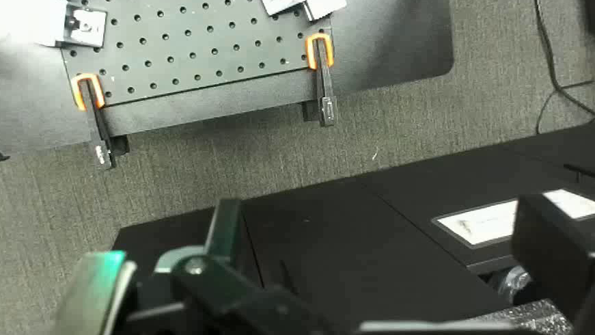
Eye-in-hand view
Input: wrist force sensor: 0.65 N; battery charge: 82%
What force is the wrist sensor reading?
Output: 0.65 N
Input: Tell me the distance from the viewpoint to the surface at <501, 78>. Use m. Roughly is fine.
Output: ~1.51 m
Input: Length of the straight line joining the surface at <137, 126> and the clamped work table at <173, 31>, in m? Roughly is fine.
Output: ~0.12 m
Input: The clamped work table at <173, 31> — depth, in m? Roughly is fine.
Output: ~0.55 m
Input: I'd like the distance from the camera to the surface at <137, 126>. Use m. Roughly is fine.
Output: ~0.58 m
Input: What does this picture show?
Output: It is a view from above of a dark table with a perforated black board clamped to its edge, grey carpet below it, and black furniture and part of a gripper in the foreground.
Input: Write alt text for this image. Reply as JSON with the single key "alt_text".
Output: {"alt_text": "Overhead view of a black perforated board held to a dark table by two black and orange clamps, above a grey carpet"}
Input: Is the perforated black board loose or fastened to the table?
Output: It is fastened to the table with clamps.
